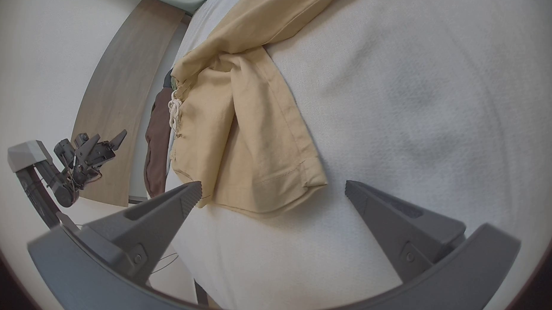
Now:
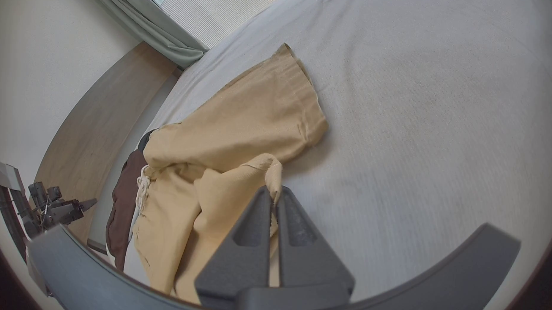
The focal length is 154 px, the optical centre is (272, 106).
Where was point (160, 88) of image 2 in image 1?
[173, 37]
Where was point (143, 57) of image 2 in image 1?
[149, 11]
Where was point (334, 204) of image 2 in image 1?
[389, 11]
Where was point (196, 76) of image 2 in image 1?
[209, 9]
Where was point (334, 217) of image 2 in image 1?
[393, 20]
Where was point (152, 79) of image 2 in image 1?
[163, 30]
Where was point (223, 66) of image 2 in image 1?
out of view
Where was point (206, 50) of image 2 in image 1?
out of view
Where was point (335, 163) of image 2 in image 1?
out of view
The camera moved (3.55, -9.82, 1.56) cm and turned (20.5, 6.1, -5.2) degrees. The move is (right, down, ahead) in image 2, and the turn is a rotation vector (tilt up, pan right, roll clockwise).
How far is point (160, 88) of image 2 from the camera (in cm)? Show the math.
Match in image 1: (173, 37)
Lens distortion: too large to triangulate
Estimated depth ~ 106.0 cm
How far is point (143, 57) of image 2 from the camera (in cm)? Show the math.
Match in image 1: (149, 11)
Lens distortion: too large to triangulate
Estimated depth ~ 98.1 cm
